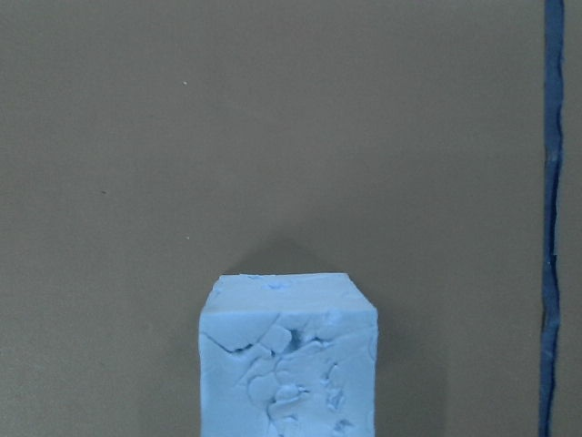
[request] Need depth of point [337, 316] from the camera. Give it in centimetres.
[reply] The camera is 13.9 cm from point [337, 316].
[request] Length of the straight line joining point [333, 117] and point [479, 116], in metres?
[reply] 0.071 m
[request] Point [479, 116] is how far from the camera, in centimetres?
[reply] That's 20.4 cm.
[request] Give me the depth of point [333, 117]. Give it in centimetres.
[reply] 20.0 cm from the camera.
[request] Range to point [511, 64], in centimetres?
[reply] It's 20.4 cm away.
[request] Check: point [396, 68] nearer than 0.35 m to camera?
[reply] Yes.
